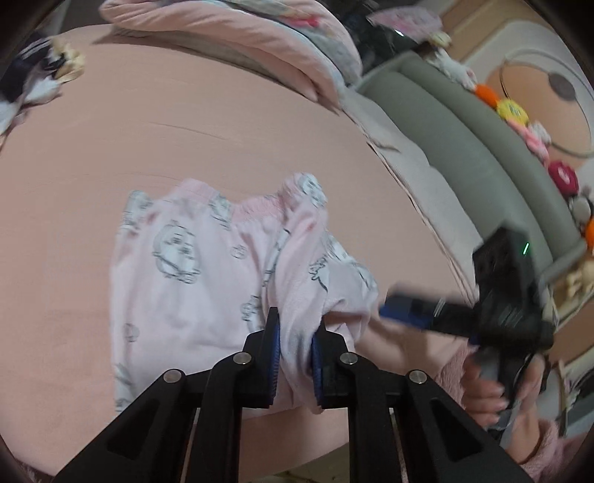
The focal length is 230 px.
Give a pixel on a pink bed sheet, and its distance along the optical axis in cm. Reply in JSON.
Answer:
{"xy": [167, 148], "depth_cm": 22.0}

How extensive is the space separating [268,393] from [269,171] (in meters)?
0.28

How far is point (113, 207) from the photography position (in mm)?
154

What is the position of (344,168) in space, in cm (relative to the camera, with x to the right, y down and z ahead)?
(9.9, -16.9, 43.7)

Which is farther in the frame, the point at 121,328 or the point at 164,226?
the point at 164,226

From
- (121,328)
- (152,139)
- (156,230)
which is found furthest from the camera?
(152,139)

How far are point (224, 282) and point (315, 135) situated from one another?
42.1 centimetres

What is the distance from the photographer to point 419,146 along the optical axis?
100.0 centimetres

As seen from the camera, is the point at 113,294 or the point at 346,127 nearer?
the point at 113,294

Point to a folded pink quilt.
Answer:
(230, 26)

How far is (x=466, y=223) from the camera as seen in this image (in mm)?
669

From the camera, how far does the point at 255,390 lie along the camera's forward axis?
0.220 ft

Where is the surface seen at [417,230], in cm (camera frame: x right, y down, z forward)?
(28.3, -4.8, 48.0)

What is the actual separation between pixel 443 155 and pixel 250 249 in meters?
1.18

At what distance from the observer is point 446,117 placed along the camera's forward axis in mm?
890

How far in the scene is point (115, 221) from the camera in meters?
0.15

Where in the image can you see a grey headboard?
(482, 148)

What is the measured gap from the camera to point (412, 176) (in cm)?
65.9

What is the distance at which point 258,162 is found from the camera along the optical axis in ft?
0.97

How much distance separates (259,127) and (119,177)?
25.5 centimetres
